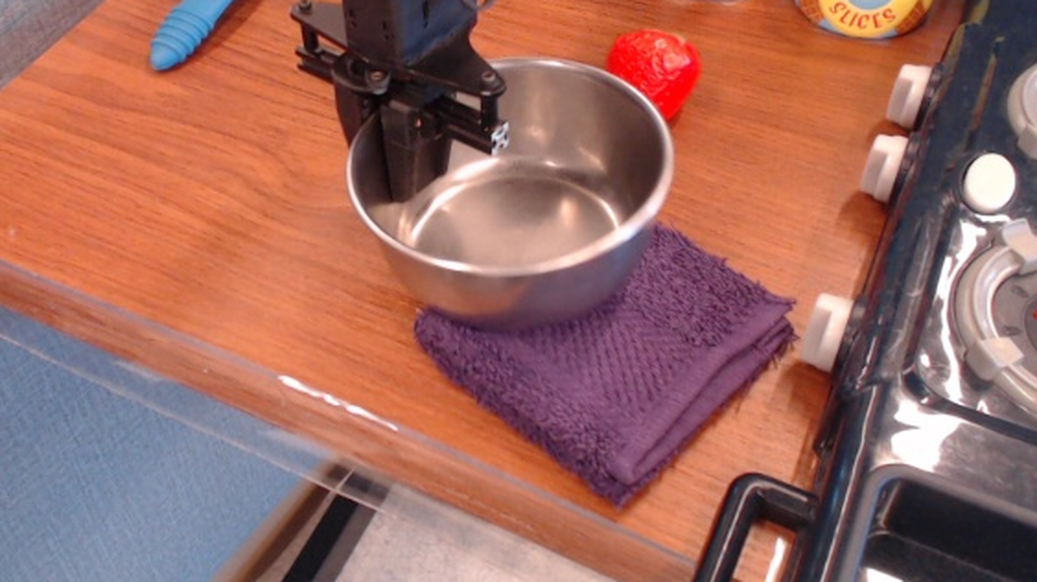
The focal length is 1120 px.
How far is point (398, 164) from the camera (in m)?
0.430
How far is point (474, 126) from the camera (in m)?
0.405
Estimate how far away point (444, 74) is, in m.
0.400
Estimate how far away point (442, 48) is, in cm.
41.4
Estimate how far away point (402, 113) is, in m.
0.412
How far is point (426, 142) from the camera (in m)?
0.425
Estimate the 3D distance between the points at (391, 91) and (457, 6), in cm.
4.1
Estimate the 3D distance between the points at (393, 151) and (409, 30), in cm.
5.0
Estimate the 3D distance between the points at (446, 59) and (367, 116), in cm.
4.8
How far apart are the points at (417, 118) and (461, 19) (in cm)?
4.3
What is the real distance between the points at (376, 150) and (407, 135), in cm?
3.7
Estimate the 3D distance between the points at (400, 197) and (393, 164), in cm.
1.6
